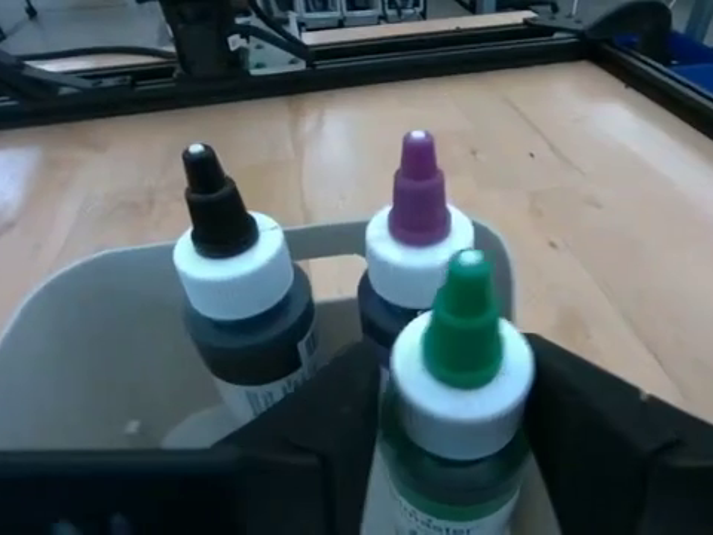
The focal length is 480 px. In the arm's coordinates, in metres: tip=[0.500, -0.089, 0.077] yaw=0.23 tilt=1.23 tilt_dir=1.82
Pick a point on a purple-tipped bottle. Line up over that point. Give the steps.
Purple-tipped bottle: pixel (413, 244)
Spot straight below the gripper: (445, 516)
Gap right in the picture ≈ -0.008 m
Gap up in the picture ≈ 0.019 m
Picture right, in the arm's axes = (cos(yaw), sin(yaw)) = (cos(0.23), sin(0.23)) = (0.974, 0.228)
Picture up, in the arm's axes = (-sin(yaw), cos(yaw)) = (-0.228, 0.974)
Move = gap right × picture right + gap up × picture up = -0.008 × (0.974, 0.228) + 0.019 × (-0.228, 0.974) = (-0.012, 0.017) m
Target = tip + move = (0.500, -0.089) + (-0.012, 0.017) = (0.488, -0.072) m
Distance to move = √((-0.012)² + 0.017²) = 0.021 m
Lined up already (within 0.02 m)? 0.021 ≥ 0.02, so no
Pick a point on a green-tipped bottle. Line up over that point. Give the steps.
Green-tipped bottle: pixel (456, 388)
Spot straight below the gripper: (445, 516)
Gap right in the picture ≈ 0.000 m
Gap up in the picture ≈ -0.019 m, ignoring height (the point only appears above the landing spot because of the viewpoint)
Picture right, in the arm's axes = (cos(yaw), sin(yaw)) = (cos(0.23), sin(0.23)) = (0.974, 0.228)
Picture up, in the arm's axes = (-sin(yaw), cos(yaw)) = (-0.228, 0.974)
Move = gap right × picture right + gap up × picture up = 0.000 × (0.974, 0.228) + (-0.019) × (-0.228, 0.974) = (0.004, -0.019) m
Target = tip + move = (0.500, -0.089) + (0.004, -0.019) = (0.504, -0.108) m
Distance to move = √(0.004² + (-0.019)²) = 0.019 m
Lined up already (within 0.02 m)? 0.019 < 0.02, so yes
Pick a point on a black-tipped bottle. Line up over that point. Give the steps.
Black-tipped bottle: pixel (235, 297)
Spot straight below the gripper: (445, 516)
Gap right in the picture ≈ -0.051 m
Gap up in the picture ≈ 0.012 m
Picture right, in the arm's axes = (cos(yaw), sin(yaw)) = (cos(0.23), sin(0.23)) = (0.974, 0.228)
Picture up, in the arm's axes = (-sin(yaw), cos(yaw)) = (-0.228, 0.974)
Move = gap right × picture right + gap up × picture up = -0.051 × (0.974, 0.228) + 0.012 × (-0.228, 0.974) = (-0.052, 0.000) m
Target = tip + move = (0.500, -0.089) + (-0.052, 0.000) = (0.448, -0.089) m
Distance to move = √((-0.052)² + 0.000²) = 0.052 m
Lined up already (within 0.02 m)? 0.052 ≥ 0.02, so no
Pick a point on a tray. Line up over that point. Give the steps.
Tray: pixel (28, 335)
Spot straight below the gripper: (445, 516)
Gap right in the picture ≈ -0.111 m
Gap up in the picture ≈ 0.014 m
Picture right, in the arm's axes = (cos(yaw), sin(yaw)) = (cos(0.23), sin(0.23)) = (0.974, 0.228)
Picture up, in the arm's axes = (-sin(yaw), cos(yaw)) = (-0.228, 0.974)
Move = gap right × picture right + gap up × picture up = -0.111 × (0.974, 0.228) + 0.014 × (-0.228, 0.974) = (-0.111, -0.012) m
Target = tip + move = (0.500, -0.089) + (-0.111, -0.012) = (0.389, -0.101) m
Distance to move = √((-0.111)² + (-0.012)²) = 0.112 m
Lined up already (within 0.02 m)? 0.112 ≥ 0.02, so no
